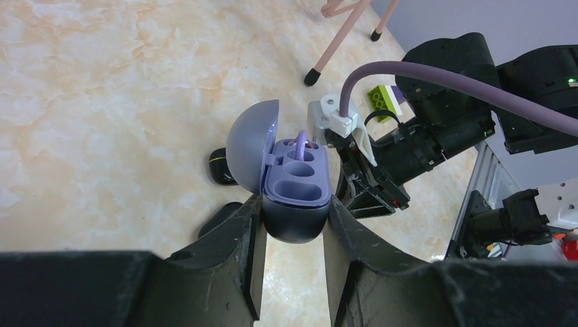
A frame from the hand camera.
**Question:** Compute the depth of the surface at (531, 142) in camera coordinates. A rough figure will do.
**Answer:** From the lens, the surface at (531, 142) is about 0.25 meters away.

**Question:** Along the viewing direction, how far away is the surface at (88, 115)? A rough figure will do.
**Answer:** The camera sees the surface at (88, 115) at a depth of 0.29 meters.

**Question:** How much is the distance from the surface at (88, 115) to the surface at (511, 221)? A rough figure will do.
**Answer:** distance from the surface at (88, 115) to the surface at (511, 221) is roughly 0.66 meters

**Question:** In this image, which is closer: the surface at (153, 197) or the surface at (235, 39)?
**Answer:** Between the surface at (153, 197) and the surface at (235, 39), the one that comes first in depth is the surface at (153, 197).

**Question:** How far away from the viewer does the surface at (453, 253) sit? A rough figure will do.
**Answer:** The z-distance from the camera to the surface at (453, 253) is 0.54 meters.

